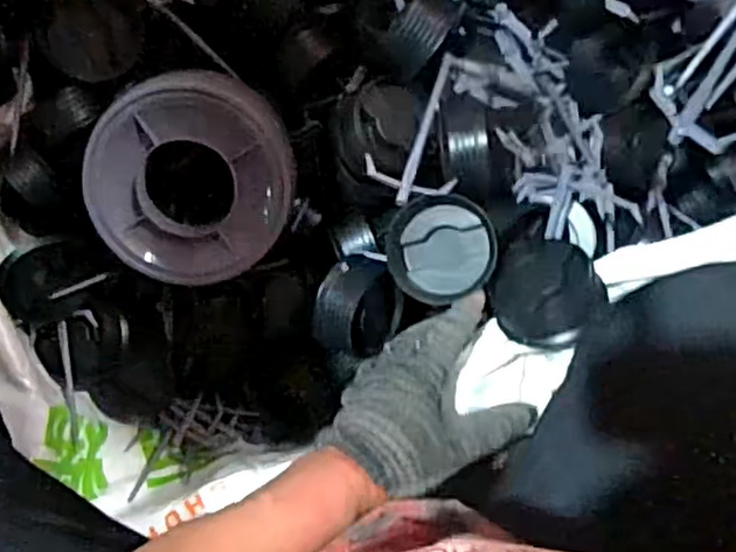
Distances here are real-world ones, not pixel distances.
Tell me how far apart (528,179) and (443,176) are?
0.08 metres

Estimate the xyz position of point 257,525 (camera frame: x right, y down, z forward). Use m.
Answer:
(-0.059, 0.132, 0.385)

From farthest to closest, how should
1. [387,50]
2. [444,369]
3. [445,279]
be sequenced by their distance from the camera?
1. [387,50]
2. [445,279]
3. [444,369]

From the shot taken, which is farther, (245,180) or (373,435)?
(245,180)

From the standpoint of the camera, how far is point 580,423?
40.9 cm

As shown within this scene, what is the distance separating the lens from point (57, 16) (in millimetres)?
523

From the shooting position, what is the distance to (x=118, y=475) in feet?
2.00

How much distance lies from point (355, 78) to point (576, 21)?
192 mm

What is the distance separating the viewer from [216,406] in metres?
0.63

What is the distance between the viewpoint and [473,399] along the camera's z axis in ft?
1.74

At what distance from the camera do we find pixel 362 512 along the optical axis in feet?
1.43

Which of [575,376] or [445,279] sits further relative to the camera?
[445,279]

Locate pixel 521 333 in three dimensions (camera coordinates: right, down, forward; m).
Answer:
(0.101, 0.038, 0.507)

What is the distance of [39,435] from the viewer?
0.53m

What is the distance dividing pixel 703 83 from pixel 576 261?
131 millimetres

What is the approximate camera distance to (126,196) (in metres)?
0.52

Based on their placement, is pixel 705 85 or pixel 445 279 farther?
pixel 445 279

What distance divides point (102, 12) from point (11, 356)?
0.27m

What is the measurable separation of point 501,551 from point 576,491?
0.12m

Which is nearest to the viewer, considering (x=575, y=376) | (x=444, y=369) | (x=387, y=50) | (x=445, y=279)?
(x=575, y=376)

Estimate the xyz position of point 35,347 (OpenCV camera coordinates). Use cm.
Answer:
(-27.4, 5.9, 57.8)

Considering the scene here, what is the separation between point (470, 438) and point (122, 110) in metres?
0.32

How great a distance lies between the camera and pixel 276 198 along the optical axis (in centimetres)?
54.0
